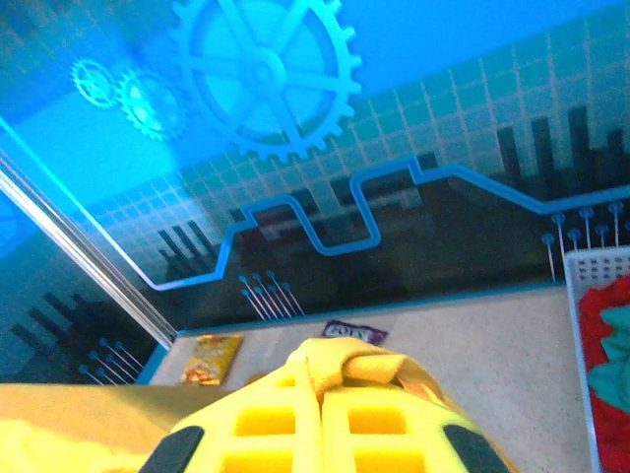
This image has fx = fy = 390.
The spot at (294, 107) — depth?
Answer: 58.1 centimeters.
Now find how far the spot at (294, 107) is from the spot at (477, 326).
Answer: 46.7 centimeters.
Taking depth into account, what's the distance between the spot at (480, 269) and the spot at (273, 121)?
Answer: 44.1 centimeters.
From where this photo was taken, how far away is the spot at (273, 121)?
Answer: 60.3 centimeters.
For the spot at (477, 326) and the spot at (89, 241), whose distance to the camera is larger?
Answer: The spot at (89, 241).
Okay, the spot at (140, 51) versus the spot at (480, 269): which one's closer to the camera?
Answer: The spot at (140, 51).
